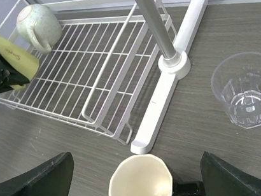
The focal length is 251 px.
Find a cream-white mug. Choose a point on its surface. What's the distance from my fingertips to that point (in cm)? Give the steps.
Where the fingertips would meet: pixel (136, 158), depth: about 14.9 cm
Cream-white mug: pixel (39, 25), depth: about 58.1 cm
Ahead = object depth - fingertip depth = 58.1 - 14.9 = 43.2 cm
Right of the fingertips: about -23.3 cm
Down from the fingertips: about -25.9 cm
Straight-line distance = sqrt(ahead^2 + right^2 + down^2) = sqrt(43.2^2 + (-23.3)^2 + (-25.9)^2) = 55.5 cm
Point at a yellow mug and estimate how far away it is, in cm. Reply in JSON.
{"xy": [15, 56], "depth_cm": 56.0}
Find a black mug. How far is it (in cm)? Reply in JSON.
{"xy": [140, 188], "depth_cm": 34.3}
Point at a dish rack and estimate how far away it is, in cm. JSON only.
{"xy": [86, 75], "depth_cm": 60.2}
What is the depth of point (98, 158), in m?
0.485
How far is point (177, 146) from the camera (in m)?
0.421
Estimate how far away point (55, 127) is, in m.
0.576
